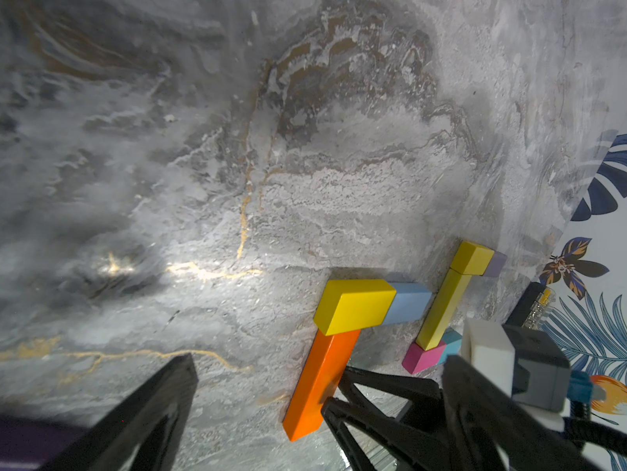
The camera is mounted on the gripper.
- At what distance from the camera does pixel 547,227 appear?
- 46.8 centimetres, roughly.
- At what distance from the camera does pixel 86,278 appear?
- 9.5 centimetres, roughly.
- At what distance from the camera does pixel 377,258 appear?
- 19.3 centimetres, roughly.
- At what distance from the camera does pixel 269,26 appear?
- 9.4 centimetres, roughly.
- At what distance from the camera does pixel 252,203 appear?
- 11.9 centimetres, roughly.
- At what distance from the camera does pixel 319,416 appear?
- 21.0 centimetres, roughly.
